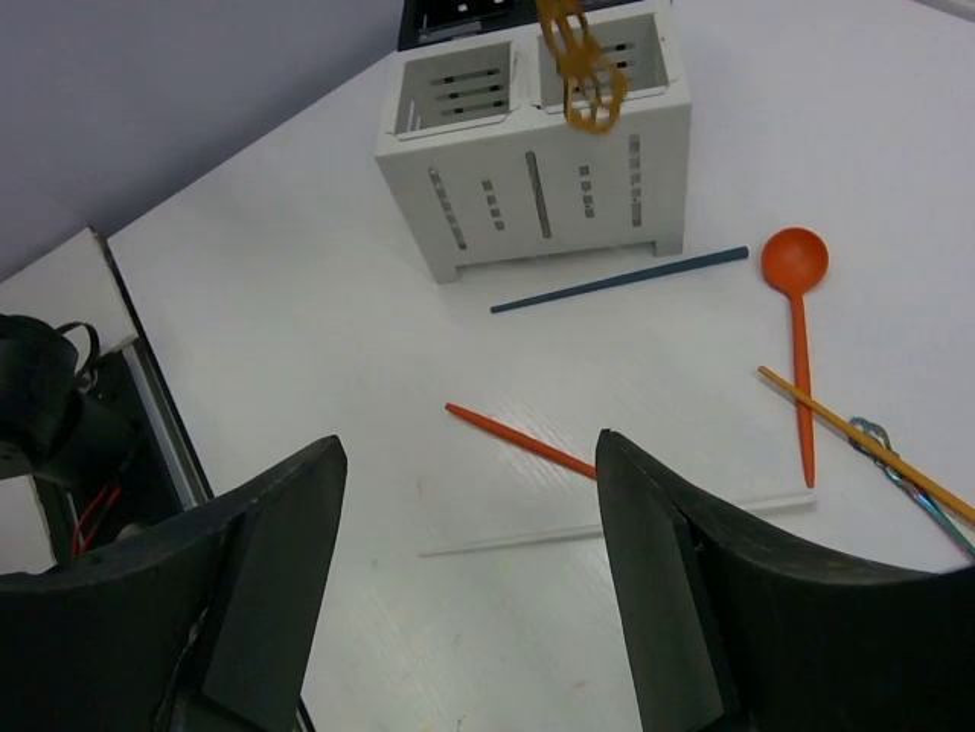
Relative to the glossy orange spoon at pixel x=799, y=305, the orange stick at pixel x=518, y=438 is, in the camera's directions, 181 mm to the left, 86 mm down and 2 mm forward.
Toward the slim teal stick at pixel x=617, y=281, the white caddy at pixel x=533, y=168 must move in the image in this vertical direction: down.
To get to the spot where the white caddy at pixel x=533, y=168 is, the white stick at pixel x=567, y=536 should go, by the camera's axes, 19 mm to the left, 222 mm up and 14 mm forward.
